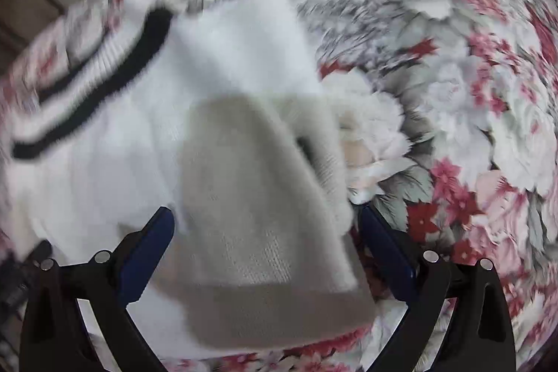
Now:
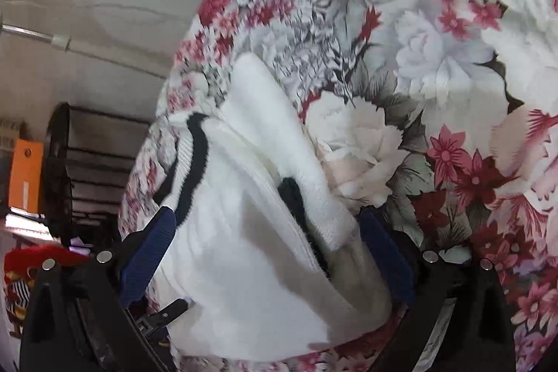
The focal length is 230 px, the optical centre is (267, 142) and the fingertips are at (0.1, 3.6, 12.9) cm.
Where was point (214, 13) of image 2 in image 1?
out of view
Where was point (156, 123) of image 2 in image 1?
[89, 0]
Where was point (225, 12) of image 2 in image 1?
out of view
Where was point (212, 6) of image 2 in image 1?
out of view
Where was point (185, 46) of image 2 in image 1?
out of view
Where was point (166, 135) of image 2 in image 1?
[95, 21]
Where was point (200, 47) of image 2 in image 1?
out of view
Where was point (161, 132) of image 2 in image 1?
[90, 12]
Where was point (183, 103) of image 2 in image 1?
out of view
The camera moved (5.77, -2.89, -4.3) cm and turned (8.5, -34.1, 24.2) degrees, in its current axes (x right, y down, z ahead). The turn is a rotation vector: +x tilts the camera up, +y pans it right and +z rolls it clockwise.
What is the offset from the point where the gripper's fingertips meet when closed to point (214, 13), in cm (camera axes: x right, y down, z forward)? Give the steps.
Match in image 1: out of view, so can't triangulate
Depth by eye ≈ 21.3 cm
Right of the camera ≈ -5.7 cm
Down from the camera ≈ -13.8 cm
From the fingertips = (right, down, depth) - fingertips = (-5.7, -13.8, 21.3) - (0.1, 3.6, 12.9) = (-5.8, -17.4, 8.4) cm
Would the fingertips close on that exact spot? no
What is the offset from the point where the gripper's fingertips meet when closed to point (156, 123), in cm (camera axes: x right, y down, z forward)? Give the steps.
Match in image 1: (89, 0)
Lens distortion: too large to triangulate
Depth by eye ≈ 31.9 cm
Right of the camera ≈ -16.8 cm
Down from the camera ≈ -2.9 cm
From the fingertips = (right, down, depth) - fingertips = (-16.8, -2.9, 31.9) - (0.1, 3.6, 12.9) = (-16.9, -6.5, 19.0) cm
Would the fingertips close on that exact spot? no
